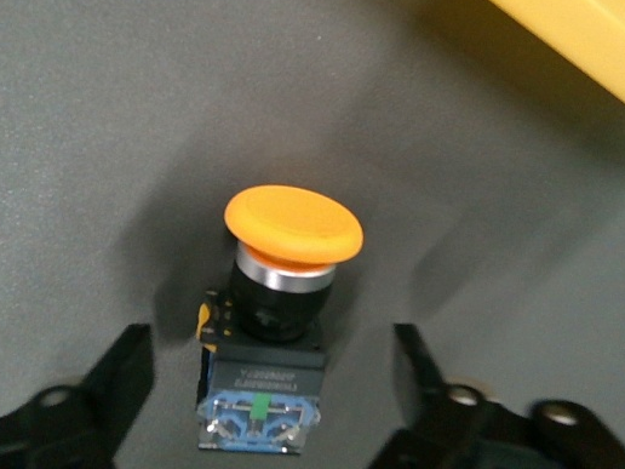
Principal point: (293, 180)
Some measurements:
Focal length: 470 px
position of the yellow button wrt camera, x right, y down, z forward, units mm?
(0, 12, 127)
